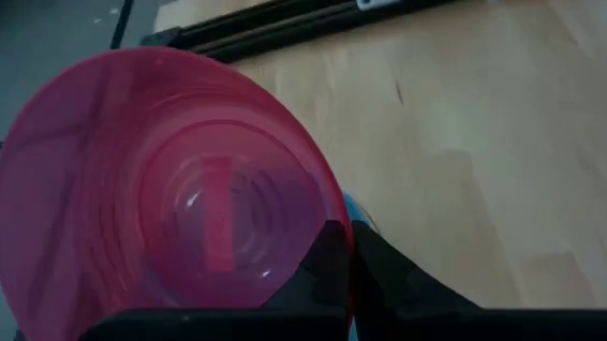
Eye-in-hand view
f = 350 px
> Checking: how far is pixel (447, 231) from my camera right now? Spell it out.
Two hundred fifty-nine millimetres.
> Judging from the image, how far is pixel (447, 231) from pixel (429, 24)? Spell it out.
Two hundred thirty-five millimetres.
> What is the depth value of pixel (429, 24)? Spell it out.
Three hundred seventy-one millimetres.
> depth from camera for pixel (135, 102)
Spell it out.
One hundred twenty-nine millimetres.
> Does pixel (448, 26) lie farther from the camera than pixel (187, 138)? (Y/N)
Y.
